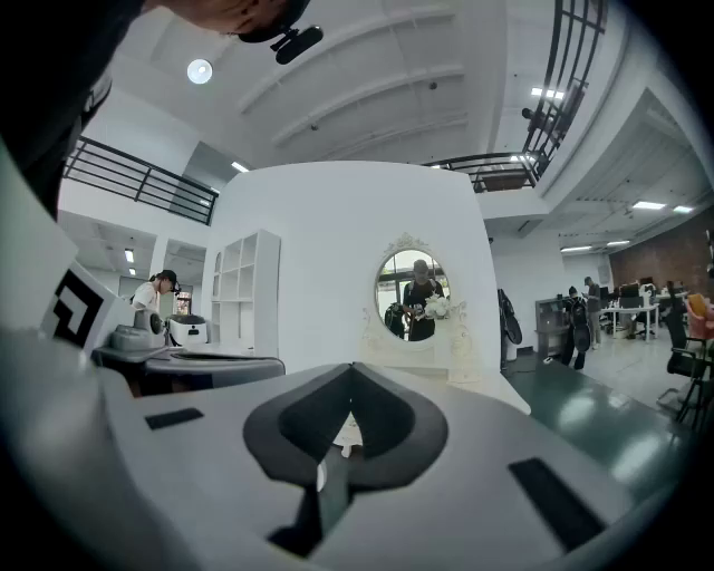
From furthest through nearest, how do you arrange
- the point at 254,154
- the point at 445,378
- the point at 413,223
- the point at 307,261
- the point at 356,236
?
the point at 254,154
the point at 307,261
the point at 356,236
the point at 413,223
the point at 445,378

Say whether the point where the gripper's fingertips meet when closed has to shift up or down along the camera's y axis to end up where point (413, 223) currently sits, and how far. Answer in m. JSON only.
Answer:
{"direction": "up", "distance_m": 0.434}

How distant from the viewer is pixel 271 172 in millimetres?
1882

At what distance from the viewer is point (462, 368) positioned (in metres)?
0.692

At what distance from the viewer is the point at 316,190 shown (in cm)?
143.9

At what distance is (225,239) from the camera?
82.33 inches

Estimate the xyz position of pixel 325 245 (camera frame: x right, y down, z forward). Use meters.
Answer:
(-0.231, -0.296, 1.290)

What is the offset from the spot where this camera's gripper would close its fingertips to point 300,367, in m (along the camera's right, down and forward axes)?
(-0.435, 0.636, 1.155)

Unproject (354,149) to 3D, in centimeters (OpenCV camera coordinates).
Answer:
(-1.0, -380.4, 404.9)

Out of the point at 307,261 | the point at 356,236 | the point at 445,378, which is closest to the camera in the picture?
the point at 445,378

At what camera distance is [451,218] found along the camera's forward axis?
91.6 cm

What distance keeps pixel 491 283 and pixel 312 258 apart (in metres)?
1.245

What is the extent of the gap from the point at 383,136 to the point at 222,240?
471.6 cm

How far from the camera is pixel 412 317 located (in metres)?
0.968

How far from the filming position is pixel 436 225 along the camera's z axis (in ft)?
3.093

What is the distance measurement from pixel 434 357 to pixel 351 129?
5.484m

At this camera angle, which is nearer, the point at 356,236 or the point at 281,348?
the point at 356,236

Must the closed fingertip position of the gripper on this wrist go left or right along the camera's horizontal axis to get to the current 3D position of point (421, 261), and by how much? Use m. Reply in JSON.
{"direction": "right", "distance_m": 0.412}

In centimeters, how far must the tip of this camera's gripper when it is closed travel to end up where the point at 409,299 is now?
94.9

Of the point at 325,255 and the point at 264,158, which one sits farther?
the point at 264,158

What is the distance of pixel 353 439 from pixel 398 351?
0.535m

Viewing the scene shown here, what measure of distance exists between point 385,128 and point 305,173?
4004 mm

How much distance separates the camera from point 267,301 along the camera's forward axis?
1.377 meters

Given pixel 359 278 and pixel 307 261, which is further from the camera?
pixel 307 261

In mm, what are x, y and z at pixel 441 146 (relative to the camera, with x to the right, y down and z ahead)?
(2199, -3483, 3294)

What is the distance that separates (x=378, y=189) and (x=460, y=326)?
1075mm

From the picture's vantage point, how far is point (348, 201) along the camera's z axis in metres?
1.250
